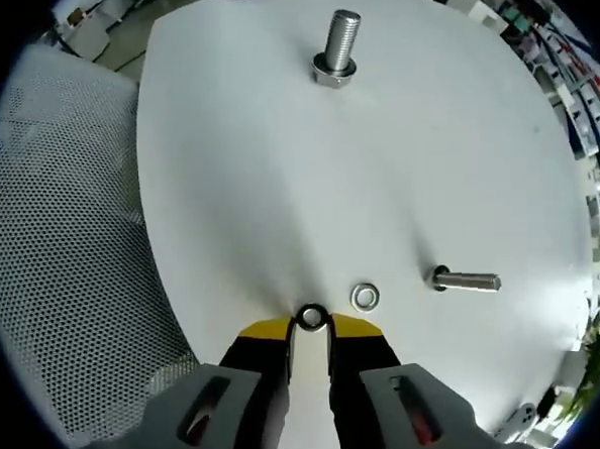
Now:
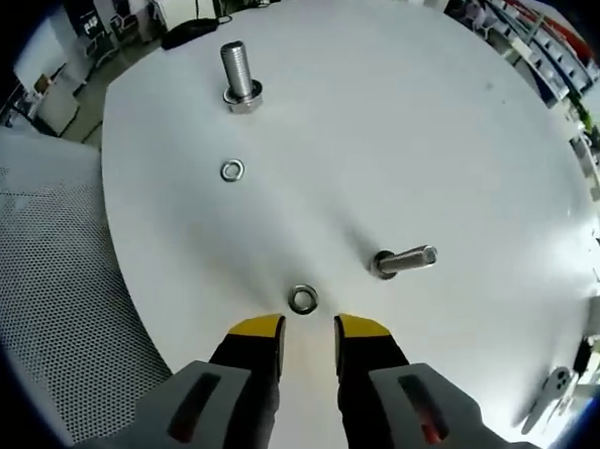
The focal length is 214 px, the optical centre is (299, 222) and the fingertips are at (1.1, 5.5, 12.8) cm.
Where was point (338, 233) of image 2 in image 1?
[405, 238]
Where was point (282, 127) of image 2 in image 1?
[367, 115]
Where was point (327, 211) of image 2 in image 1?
[400, 214]
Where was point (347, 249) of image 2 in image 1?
[410, 256]
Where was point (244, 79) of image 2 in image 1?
[344, 53]
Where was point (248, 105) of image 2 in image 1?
[338, 81]
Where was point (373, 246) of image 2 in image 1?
[430, 258]
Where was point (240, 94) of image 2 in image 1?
[332, 67]
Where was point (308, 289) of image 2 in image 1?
[373, 287]
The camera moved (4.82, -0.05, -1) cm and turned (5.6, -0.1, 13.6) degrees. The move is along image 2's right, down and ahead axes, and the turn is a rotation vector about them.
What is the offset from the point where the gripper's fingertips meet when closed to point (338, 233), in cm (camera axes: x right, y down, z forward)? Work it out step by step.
In image 1: (405, 238)
Lens distortion: too large to triangulate
Depth ≈ 14.0 cm
Right of the camera = (x - centre x) · depth / focal length = (338 - 299) · 14.0 / 214 = 2.6 cm
Down from the camera = (y - centre y) · depth / focal length = (233 - 222) · 14.0 / 214 = 0.7 cm
Offset = (right, down, depth) - fingertips = (2.6, 0.7, 14.0) - (1.1, 5.5, 12.8) = (1.5, -4.8, 1.2) cm
Is that point where the fingertips would close? no
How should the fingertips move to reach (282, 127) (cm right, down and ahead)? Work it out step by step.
In image 1: (367, 115)
Lens distortion: too large to triangulate
Depth ≈ 16.4 cm
Right of the camera ≈ -1.5 cm
Down from the camera ≈ -7.8 cm
Offset = (right, down, depth) - fingertips = (-1.5, -7.8, 16.4) - (1.1, 5.5, 12.8) = (-2.6, -13.3, 3.6) cm
Is that point where the fingertips would close? no
